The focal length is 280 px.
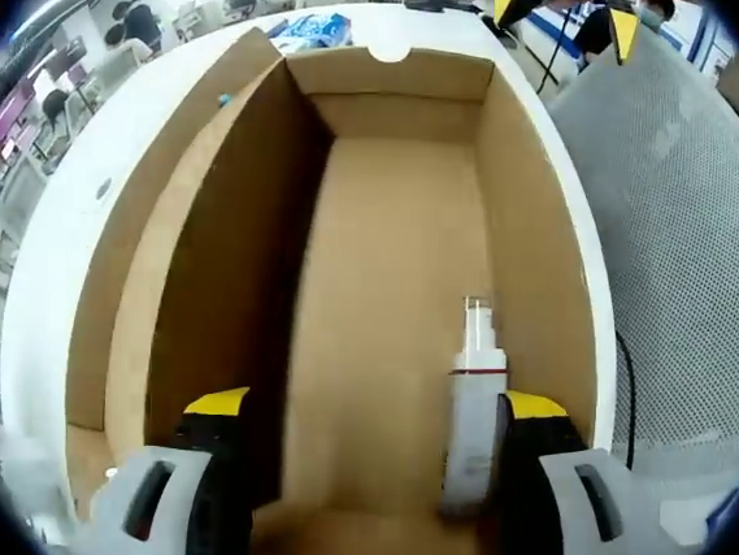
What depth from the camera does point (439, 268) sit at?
0.575 ft

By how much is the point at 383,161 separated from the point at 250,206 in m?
0.118

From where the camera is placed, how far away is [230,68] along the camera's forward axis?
15.7cm

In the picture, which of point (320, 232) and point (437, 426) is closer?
point (437, 426)

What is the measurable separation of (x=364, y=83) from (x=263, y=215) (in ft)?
0.405

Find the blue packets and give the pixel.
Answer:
(313, 30)

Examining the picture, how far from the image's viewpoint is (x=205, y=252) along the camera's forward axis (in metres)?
0.109

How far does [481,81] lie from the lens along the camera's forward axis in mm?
155

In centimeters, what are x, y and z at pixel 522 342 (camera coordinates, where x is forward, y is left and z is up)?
(12.7, -8.0, -3.3)

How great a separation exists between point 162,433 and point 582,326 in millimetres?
165

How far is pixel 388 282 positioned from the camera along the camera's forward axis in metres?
0.173

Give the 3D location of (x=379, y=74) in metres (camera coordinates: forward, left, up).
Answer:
(0.163, -0.007, 0.147)

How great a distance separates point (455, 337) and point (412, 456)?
7.6cm

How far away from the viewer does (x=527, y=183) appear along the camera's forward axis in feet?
0.406

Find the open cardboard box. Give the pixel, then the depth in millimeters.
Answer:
[385,277], 174 millimeters

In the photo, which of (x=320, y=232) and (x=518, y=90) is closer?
(x=518, y=90)

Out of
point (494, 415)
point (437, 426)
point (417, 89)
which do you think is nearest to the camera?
point (494, 415)

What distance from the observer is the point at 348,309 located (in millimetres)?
167

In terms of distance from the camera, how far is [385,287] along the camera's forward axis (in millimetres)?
172
